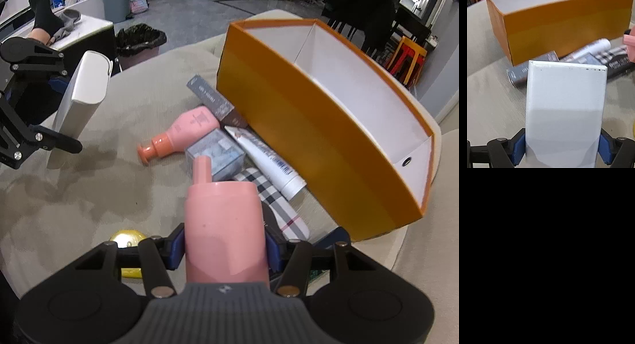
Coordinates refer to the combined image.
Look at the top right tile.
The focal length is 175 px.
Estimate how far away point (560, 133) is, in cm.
11.6
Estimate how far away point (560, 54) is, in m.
0.347
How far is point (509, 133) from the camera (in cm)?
25.9
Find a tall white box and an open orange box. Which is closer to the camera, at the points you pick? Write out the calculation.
Tall white box: at (565, 111), depth ≈ 11.5 cm
Open orange box: at (562, 22), depth ≈ 30.1 cm
Compare the depths: 11.5 < 30.1
Closer: tall white box
